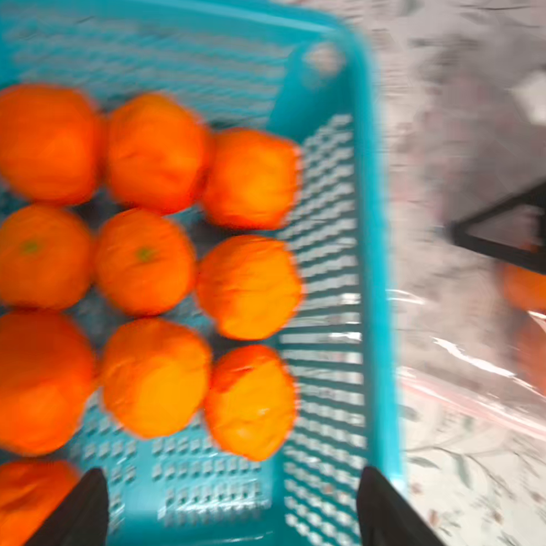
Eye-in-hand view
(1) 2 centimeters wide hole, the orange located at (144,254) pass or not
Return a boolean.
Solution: False
